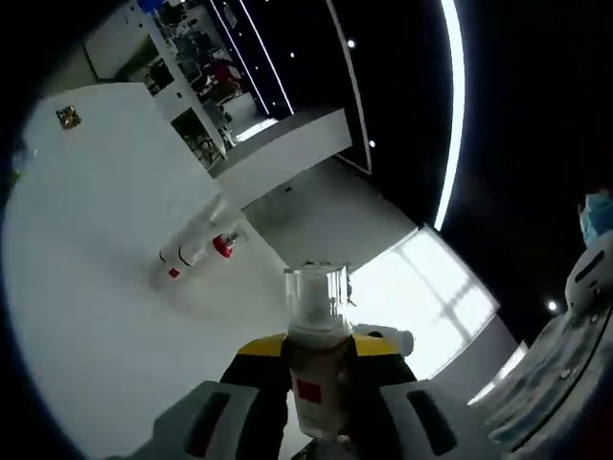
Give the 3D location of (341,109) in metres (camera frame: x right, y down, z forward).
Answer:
(0.371, -1.892, 2.429)

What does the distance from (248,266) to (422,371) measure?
2.228 m

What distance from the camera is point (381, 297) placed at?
2.351 m

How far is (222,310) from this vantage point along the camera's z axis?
0.401 metres

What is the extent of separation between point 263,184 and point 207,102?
169.5 cm

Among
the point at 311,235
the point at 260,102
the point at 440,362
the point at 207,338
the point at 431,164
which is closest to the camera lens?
the point at 207,338

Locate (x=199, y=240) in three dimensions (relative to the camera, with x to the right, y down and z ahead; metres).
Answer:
(-0.168, -0.003, 0.259)

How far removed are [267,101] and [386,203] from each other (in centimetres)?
495.7

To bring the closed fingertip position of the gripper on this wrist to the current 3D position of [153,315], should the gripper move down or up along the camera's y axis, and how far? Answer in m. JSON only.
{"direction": "down", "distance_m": 0.054}

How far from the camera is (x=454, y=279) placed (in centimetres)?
214.7

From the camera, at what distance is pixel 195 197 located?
605mm

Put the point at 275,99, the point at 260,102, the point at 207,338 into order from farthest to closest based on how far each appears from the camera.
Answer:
the point at 260,102 → the point at 275,99 → the point at 207,338

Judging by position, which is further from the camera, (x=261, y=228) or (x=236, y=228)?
(x=261, y=228)

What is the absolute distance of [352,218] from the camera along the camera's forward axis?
2.994 meters

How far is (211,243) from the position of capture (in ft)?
0.944

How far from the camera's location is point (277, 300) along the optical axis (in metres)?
0.842

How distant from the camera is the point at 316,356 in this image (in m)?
0.089

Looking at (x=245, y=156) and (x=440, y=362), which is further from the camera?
(x=245, y=156)

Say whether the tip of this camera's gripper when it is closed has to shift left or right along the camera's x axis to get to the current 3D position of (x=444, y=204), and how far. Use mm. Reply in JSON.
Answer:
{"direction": "right", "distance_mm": 1428}

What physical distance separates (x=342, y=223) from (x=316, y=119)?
5.166 ft

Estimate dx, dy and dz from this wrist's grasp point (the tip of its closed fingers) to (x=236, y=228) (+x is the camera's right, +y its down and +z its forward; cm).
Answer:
(-12.5, -7.2, 18.4)

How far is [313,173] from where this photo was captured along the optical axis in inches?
144.85

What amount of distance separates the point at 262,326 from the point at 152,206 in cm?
43.7

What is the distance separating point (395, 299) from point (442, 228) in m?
1.091

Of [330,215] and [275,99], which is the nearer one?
[330,215]

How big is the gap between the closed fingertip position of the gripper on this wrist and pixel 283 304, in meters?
0.815

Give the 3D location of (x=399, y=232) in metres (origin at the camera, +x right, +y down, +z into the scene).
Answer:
(1.202, -0.140, 2.710)
